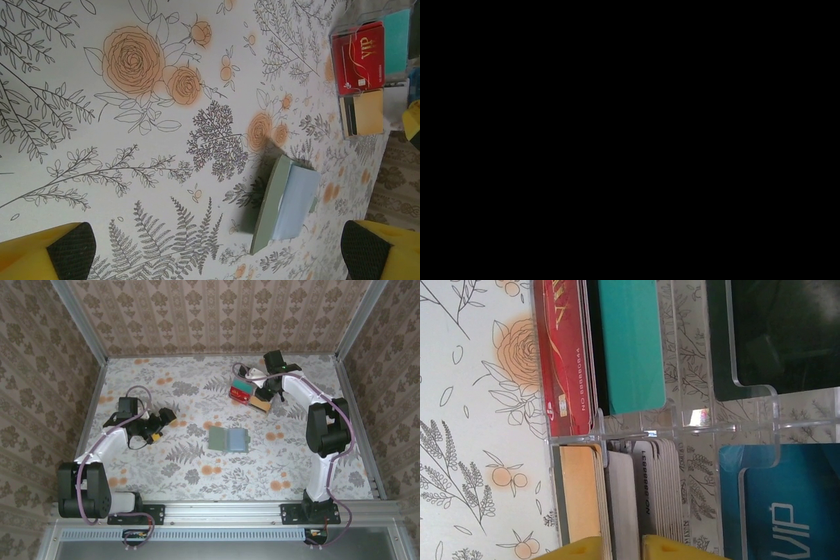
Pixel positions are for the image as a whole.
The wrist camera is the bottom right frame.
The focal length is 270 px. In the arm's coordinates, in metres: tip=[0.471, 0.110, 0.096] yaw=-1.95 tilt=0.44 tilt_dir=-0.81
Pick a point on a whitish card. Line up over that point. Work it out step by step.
Whitish card: at (624, 495)
Going straight down, the gripper lands at: (615, 534)
Error right in the image ≈ 0.003 m
Error up in the image ≈ 0.016 m
Image right, in the arm's axes = (cos(yaw), sin(yaw)) = (cos(-1.95), sin(-1.95)) = (-0.370, -0.929)
Image up, in the arm's axes = (-sin(yaw), cos(yaw)) = (0.929, -0.370)
Move = error right × image right + error up × image up = 0.003 × (-0.370, -0.929) + 0.016 × (0.929, -0.370) = (0.014, -0.009) m
Goal = tip + move = (0.471, 0.110) + (0.014, -0.009) = (0.485, 0.101) m
Distance to move = √(0.014² + (-0.009)²) = 0.017 m
Already lined up (within 0.02 m)? 0.017 < 0.02, so yes
